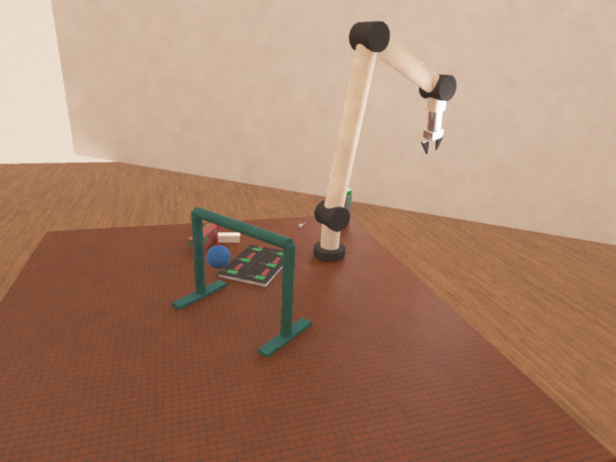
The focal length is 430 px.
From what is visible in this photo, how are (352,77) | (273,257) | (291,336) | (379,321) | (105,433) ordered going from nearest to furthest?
(105,433)
(291,336)
(379,321)
(352,77)
(273,257)

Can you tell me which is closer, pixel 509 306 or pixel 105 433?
pixel 105 433

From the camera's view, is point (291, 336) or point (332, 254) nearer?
point (291, 336)

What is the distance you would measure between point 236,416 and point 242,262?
1.920ft

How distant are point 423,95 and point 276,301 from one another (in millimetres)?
809

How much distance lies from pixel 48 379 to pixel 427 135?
1.247 metres

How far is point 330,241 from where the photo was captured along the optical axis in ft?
4.432

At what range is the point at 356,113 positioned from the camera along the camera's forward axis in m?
1.233

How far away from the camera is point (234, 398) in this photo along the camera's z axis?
0.804 metres

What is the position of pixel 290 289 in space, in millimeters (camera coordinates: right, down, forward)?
(-37, 124, 920)

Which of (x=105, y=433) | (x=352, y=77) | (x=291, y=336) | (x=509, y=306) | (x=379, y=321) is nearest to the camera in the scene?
(x=105, y=433)

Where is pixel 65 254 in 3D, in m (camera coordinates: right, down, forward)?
(-0.739, 0.072, 1.317)

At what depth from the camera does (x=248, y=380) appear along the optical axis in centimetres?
84.9

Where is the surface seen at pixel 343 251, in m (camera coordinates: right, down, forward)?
(0.111, 0.064, 1.364)

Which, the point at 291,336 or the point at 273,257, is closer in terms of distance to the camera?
the point at 291,336

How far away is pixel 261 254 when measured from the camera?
1.359 metres

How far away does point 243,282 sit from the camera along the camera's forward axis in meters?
1.211

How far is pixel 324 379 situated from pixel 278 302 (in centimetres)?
30.6

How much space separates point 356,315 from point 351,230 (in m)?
0.575

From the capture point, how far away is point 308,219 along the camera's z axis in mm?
1710

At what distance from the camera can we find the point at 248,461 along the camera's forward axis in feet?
2.235

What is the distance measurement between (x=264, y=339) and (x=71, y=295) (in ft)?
1.739

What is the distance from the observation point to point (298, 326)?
3.301ft
